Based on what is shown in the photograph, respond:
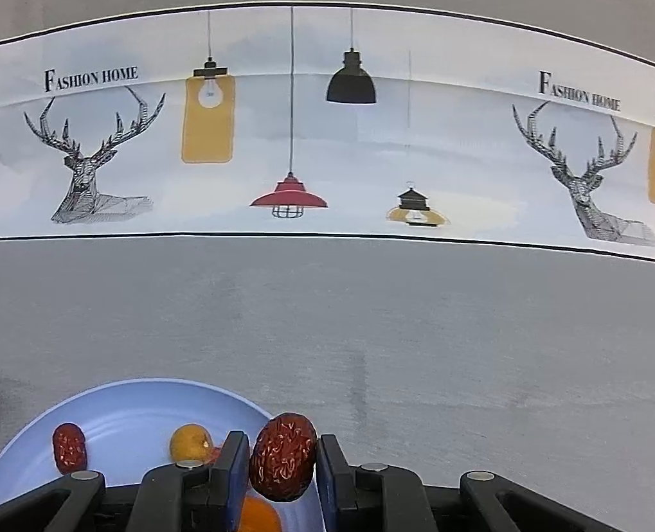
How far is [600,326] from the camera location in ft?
1.263

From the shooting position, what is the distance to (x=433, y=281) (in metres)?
0.423

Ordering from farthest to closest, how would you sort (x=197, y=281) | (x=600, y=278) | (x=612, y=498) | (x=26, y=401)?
(x=600, y=278), (x=197, y=281), (x=26, y=401), (x=612, y=498)

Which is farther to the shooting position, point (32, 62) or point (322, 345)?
point (32, 62)

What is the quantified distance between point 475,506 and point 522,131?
0.570 m

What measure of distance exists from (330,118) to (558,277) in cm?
31.0

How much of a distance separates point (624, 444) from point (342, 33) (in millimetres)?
505

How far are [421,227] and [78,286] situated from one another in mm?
344

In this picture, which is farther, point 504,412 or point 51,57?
point 51,57

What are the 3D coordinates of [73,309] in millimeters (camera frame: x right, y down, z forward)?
(-218, 33, 373)

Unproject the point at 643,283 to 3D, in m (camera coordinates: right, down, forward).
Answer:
(0.350, 0.006, 0.448)

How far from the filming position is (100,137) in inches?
21.70

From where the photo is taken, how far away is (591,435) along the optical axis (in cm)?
28.8

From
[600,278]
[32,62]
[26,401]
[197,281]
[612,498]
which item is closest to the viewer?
[612,498]

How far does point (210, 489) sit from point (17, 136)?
2.094 ft

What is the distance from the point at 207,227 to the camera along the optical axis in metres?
0.486

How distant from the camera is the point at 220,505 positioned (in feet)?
0.283

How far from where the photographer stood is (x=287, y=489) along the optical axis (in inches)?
4.82

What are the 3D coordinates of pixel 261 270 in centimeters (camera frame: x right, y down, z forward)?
(-5.9, 0.3, 42.7)

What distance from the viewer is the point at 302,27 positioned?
1.714ft

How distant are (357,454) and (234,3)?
50.7 centimetres

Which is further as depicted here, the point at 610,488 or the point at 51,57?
the point at 51,57

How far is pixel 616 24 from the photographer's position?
0.500 meters
